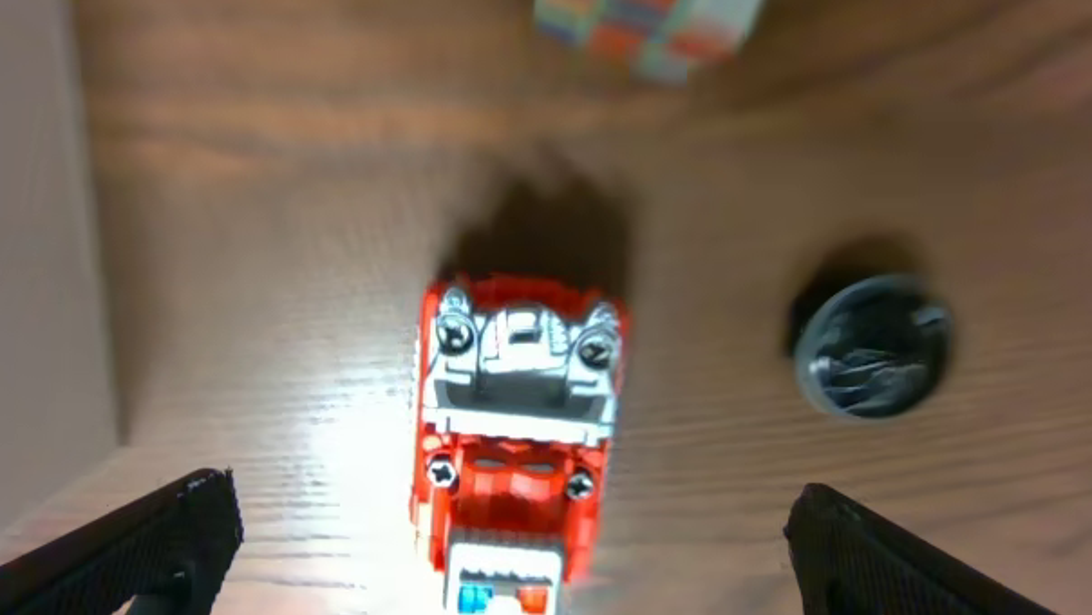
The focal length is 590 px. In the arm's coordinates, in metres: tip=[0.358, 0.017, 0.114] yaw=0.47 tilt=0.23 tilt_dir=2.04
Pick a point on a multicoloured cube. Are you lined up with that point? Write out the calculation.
Multicoloured cube: at (657, 20)
Going straight down, the gripper lands at: (508, 382)
Error right in the picture ≈ 0.038 m
Error up in the picture ≈ 0.096 m
Picture right, in the arm's axes = (cos(yaw), sin(yaw)) = (cos(0.47), sin(0.47)) = (0.892, 0.453)
Picture up, in the arm's axes = (-sin(yaw), cos(yaw)) = (-0.453, 0.892)
Move = error right × picture right + error up × picture up = 0.038 × (0.892, 0.453) + 0.096 × (-0.453, 0.892) = (-0.010, 0.103) m
Goal = tip + move = (0.358, 0.017) + (-0.010, 0.103) = (0.348, 0.120) m
Distance to move = √((-0.010)² + 0.103²) = 0.103 m
Lined up (within 0.02 m)? 0.103 ≥ 0.02, so no
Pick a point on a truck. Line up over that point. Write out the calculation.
Truck: at (514, 440)
Going straight down, the gripper lands at: (508, 382)
Error right in the picture ≈ 0.002 m
Error up in the picture ≈ -0.016 m
Picture right, in the arm's axes = (cos(yaw), sin(yaw)) = (cos(0.47), sin(0.47)) = (0.892, 0.453)
Picture up, in the arm's axes = (-sin(yaw), cos(yaw)) = (-0.453, 0.892)
Move = error right × picture right + error up × picture up = 0.002 × (0.892, 0.453) + (-0.016) × (-0.453, 0.892) = (0.009, -0.013) m
Goal = tip + move = (0.358, 0.017) + (0.009, -0.013) = (0.367, 0.004) m
Distance to move = √(0.009² + (-0.013)²) = 0.016 m
Lined up before moving (within 0.02 m)? 0.016 < 0.02, so yes
